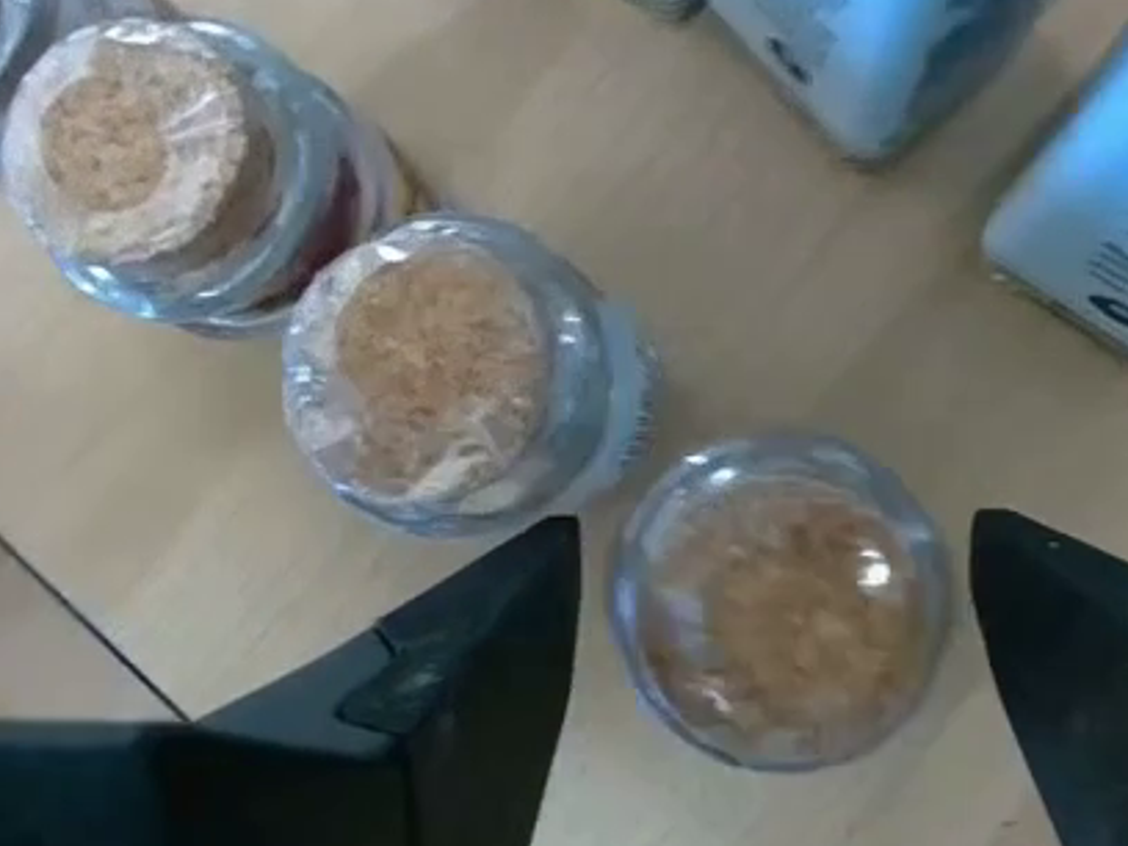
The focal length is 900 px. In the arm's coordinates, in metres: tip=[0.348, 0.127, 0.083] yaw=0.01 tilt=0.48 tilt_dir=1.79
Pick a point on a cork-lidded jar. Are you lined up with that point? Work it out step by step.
Cork-lidded jar: pixel (197, 172)
Where the gripper would land: (769, 552)
Offset right in the picture ≈ -0.065 m
Offset up in the picture ≈ 0.044 m
Picture right, in the arm's axes = (cos(yaw), sin(yaw)) = (cos(0.01), sin(0.01)) = (1.000, 0.010)
Picture up, in the arm's axes = (-sin(yaw), cos(yaw)) = (-0.010, 1.000)
Move = offset right × picture right + offset up × picture up = -0.065 × (1.000, 0.010) + 0.044 × (-0.010, 1.000) = (-0.065, 0.043) m
Target = tip + move = (0.348, 0.127) + (-0.065, 0.043) = (0.283, 0.170) m
Length of the move = √((-0.065)² + 0.043²) = 0.078 m
Lined up (within 0.02 m)? 0.078 ≥ 0.02, so no
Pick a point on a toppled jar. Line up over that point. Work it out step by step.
Toppled jar: pixel (468, 371)
Where the gripper would land: (769, 552)
Offset right in the picture ≈ -0.033 m
Offset up in the picture ≈ 0.020 m
Picture right, in the arm's axes = (cos(yaw), sin(yaw)) = (cos(0.01), sin(0.01)) = (1.000, 0.010)
Picture up, in the arm's axes = (-sin(yaw), cos(yaw)) = (-0.010, 1.000)
Move = offset right × picture right + offset up × picture up = -0.033 × (1.000, 0.010) + 0.020 × (-0.010, 1.000) = (-0.033, 0.020) m
Target = tip + move = (0.348, 0.127) + (-0.033, 0.020) = (0.315, 0.147) m
Length of the move = √((-0.033)² + 0.020²) = 0.039 m
Lined up before the move (within 0.02 m)? 0.039 ≥ 0.02, so no
